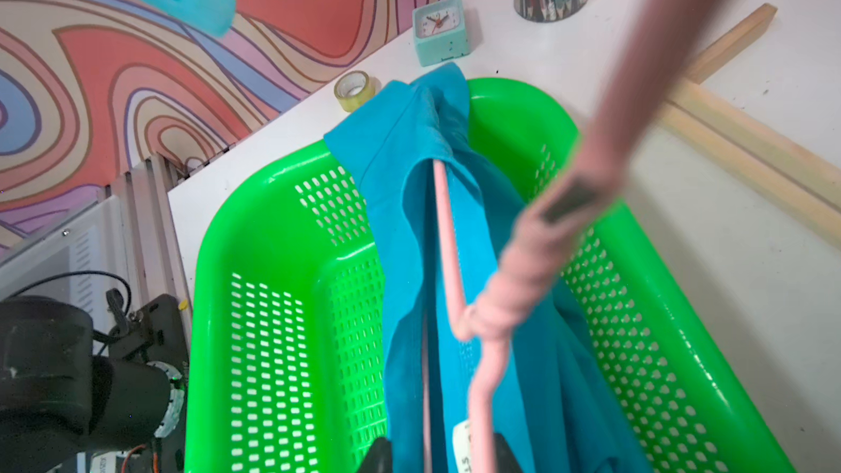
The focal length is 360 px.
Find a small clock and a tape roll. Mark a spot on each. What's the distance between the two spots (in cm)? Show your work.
Small clock: at (439, 35), depth: about 40.0 cm
Tape roll: at (355, 88), depth: about 42.3 cm
Offset in the image plane: about 11.0 cm
Depth offset = 42.3 - 40.0 = 2.3 cm
Straight-line distance = sqrt(offset in the image plane^2 + depth offset^2) = sqrt(11.0^2 + 2.3^2) = 11.2 cm
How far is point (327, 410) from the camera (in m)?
0.28
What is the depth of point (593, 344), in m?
0.23
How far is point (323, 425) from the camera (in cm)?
27.1
